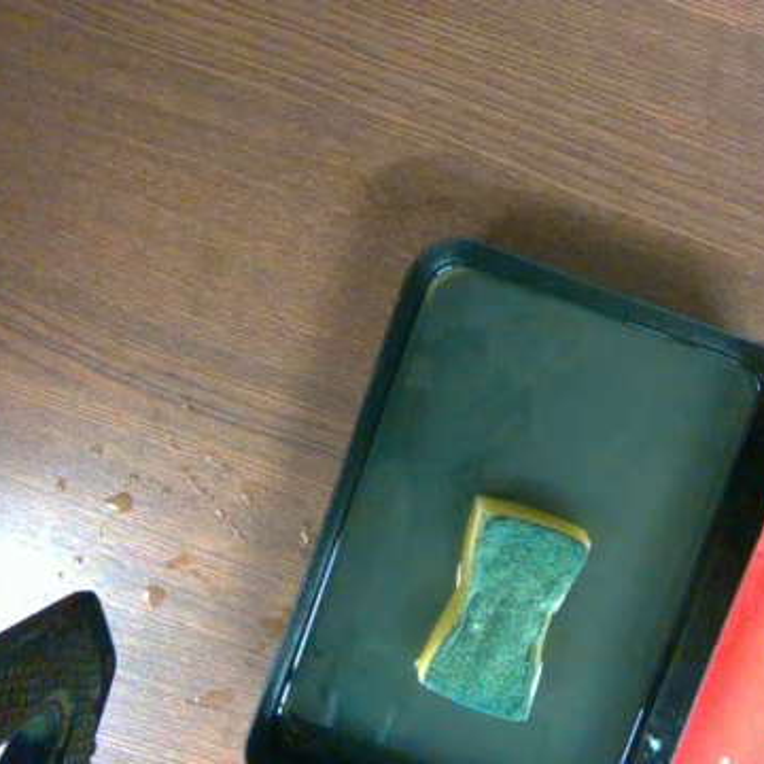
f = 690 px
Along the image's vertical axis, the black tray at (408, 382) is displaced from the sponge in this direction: up.
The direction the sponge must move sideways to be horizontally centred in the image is left.
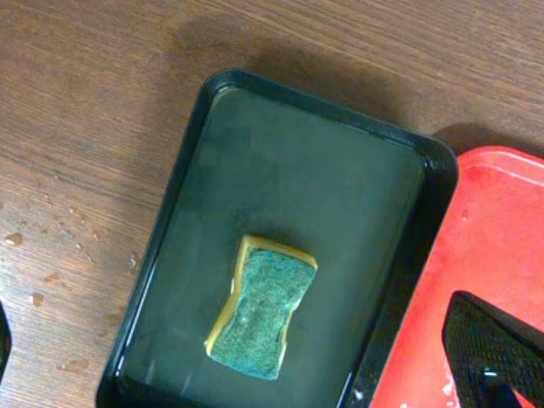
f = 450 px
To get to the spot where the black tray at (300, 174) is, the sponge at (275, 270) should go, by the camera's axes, 2 cm right, 7 cm up and 2 cm forward.
